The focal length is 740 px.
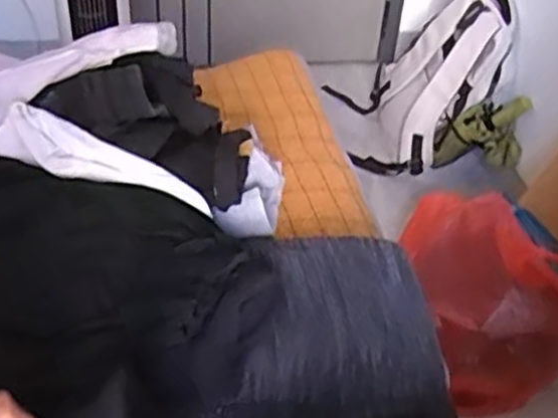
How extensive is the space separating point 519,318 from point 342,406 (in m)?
0.667

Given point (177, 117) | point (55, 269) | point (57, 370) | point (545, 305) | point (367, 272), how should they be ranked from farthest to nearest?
point (545, 305), point (177, 117), point (367, 272), point (55, 269), point (57, 370)

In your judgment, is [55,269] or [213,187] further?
[213,187]

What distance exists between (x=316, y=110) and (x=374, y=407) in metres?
0.502

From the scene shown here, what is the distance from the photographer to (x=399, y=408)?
599mm

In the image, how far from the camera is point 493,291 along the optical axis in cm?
119.2

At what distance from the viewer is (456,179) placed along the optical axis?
176.1 centimetres

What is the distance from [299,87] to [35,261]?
50.3 centimetres

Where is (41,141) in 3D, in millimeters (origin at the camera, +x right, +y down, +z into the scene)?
(-221, -63, 684)

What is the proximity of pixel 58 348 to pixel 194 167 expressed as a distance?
25.4 centimetres

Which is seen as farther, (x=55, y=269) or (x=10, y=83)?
(x=10, y=83)

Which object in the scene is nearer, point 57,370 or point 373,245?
point 57,370

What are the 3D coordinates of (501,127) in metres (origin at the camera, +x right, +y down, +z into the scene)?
(0.494, -0.182, 1.642)

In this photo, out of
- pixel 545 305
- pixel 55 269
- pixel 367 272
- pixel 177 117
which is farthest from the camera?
pixel 545 305

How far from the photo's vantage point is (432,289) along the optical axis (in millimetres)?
1238

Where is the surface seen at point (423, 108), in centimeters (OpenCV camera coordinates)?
(33.2, -23.2, 169.5)

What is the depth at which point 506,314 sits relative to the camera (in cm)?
117.8

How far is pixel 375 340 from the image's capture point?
635mm

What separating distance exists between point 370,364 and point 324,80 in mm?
1526

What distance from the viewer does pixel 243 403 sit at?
22.47 inches

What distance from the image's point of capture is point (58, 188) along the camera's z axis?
0.676 m

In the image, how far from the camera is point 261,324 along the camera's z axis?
60.5cm

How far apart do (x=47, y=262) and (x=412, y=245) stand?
88.9 centimetres
